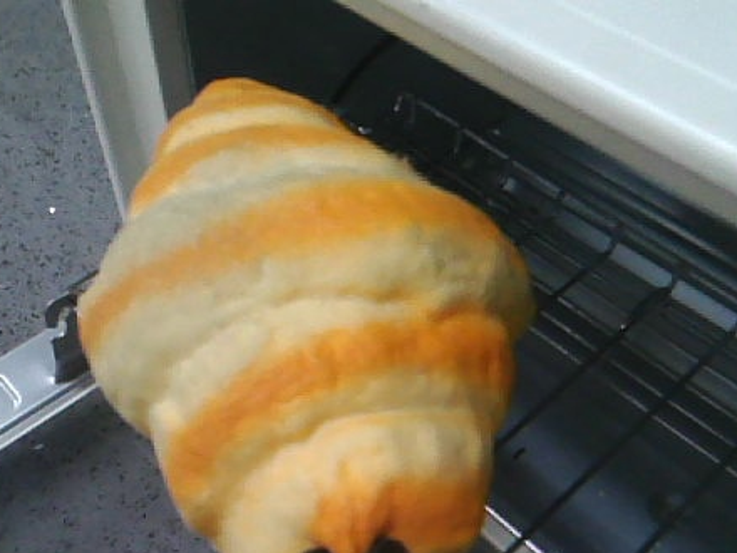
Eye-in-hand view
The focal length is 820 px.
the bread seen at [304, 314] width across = 68 millimeters.
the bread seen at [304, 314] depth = 115 millimeters.
